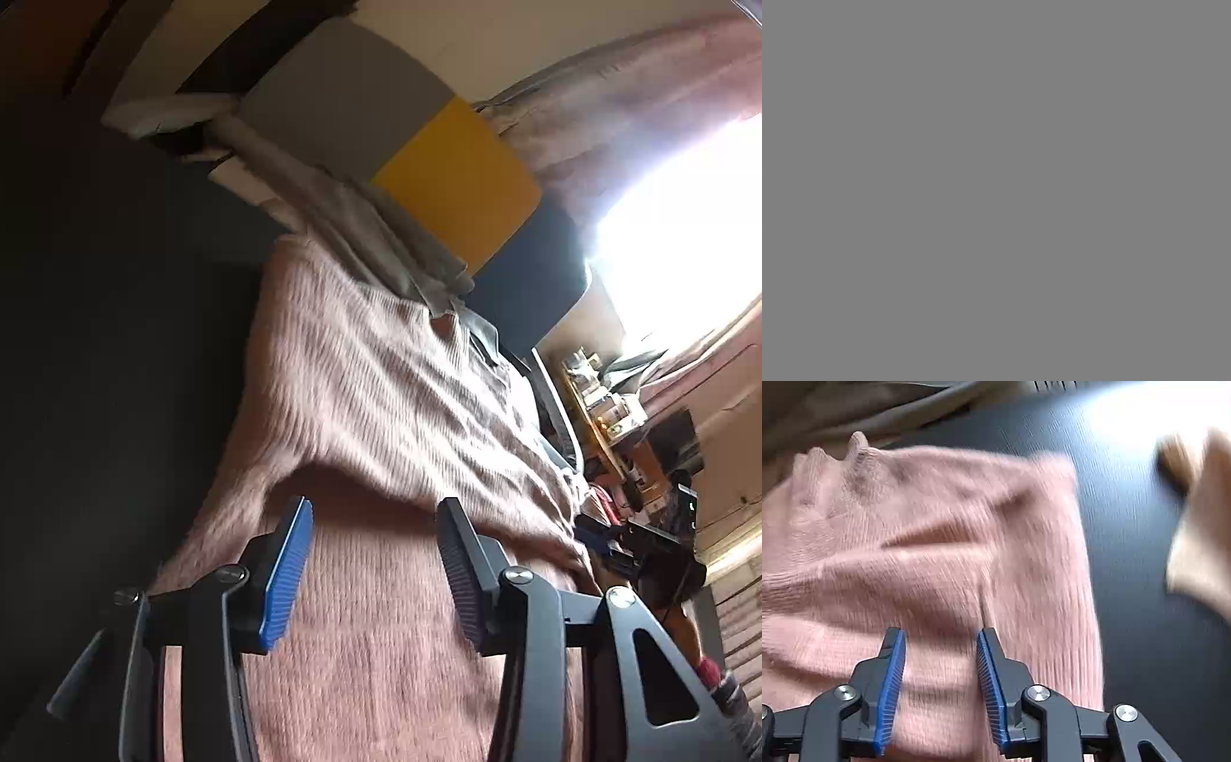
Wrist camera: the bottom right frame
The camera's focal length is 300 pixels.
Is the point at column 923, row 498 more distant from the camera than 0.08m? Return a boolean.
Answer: true
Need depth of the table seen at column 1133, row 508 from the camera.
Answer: The camera is 0.177m from the table seen at column 1133, row 508.
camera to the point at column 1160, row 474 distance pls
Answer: Depth: 0.183m.
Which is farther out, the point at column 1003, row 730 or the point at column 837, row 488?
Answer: The point at column 837, row 488 is farther.
